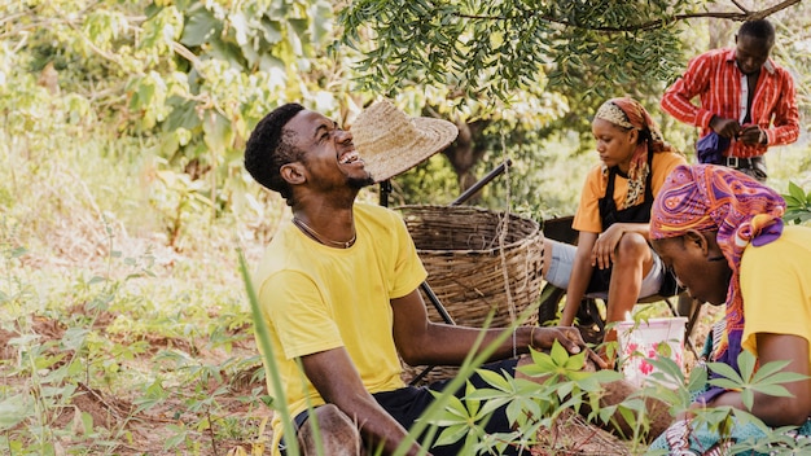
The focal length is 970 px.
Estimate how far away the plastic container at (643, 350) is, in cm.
326.8
